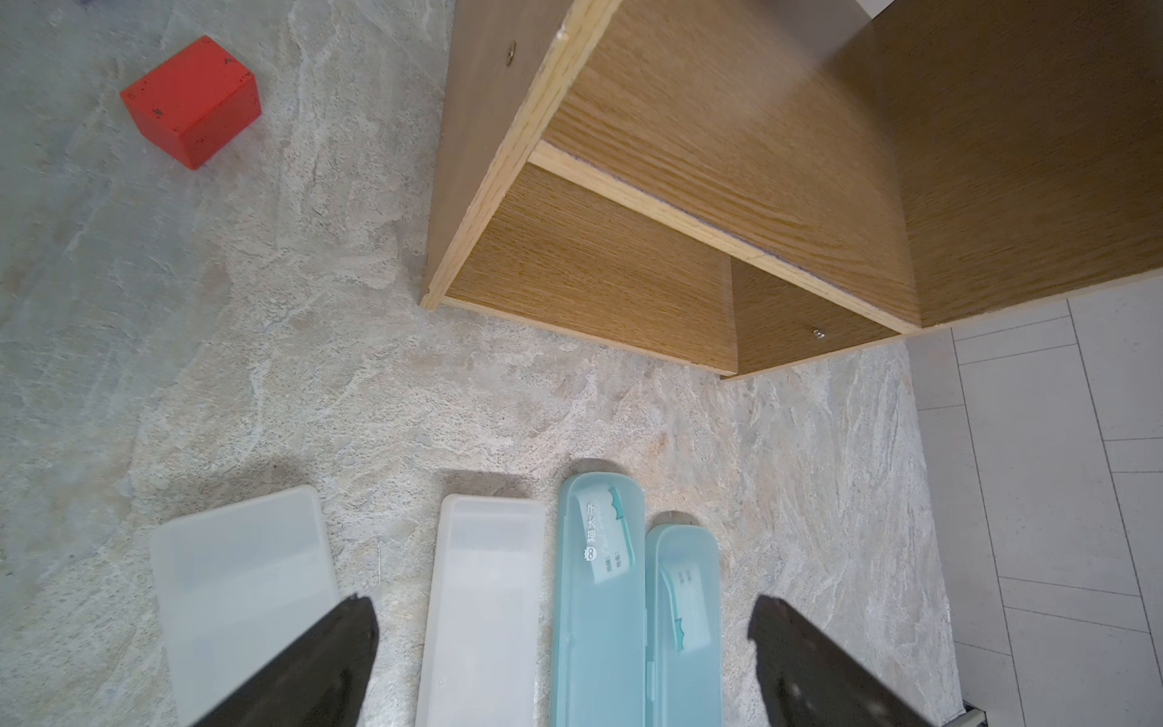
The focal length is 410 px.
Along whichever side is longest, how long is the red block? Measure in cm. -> 6.1
